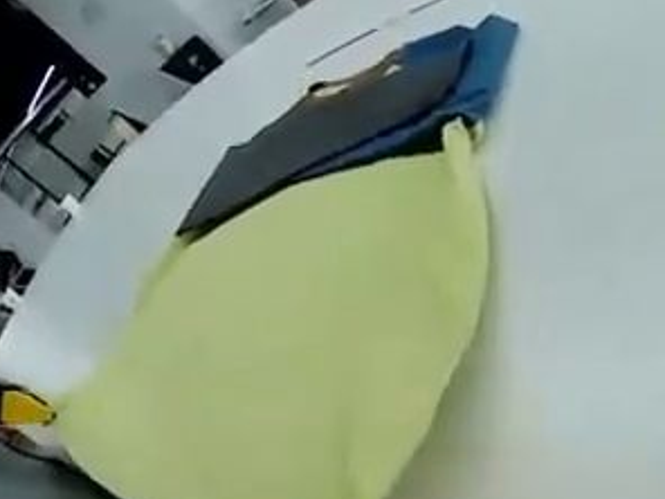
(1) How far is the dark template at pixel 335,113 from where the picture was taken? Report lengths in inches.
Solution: 15.8
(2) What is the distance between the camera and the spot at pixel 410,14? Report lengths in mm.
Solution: 519
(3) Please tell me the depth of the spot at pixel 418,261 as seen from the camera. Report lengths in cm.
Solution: 20.5
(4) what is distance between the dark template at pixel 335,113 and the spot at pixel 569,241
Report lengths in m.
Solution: 0.271
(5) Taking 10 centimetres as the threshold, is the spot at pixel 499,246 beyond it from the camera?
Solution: yes
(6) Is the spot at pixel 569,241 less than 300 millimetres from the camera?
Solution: yes
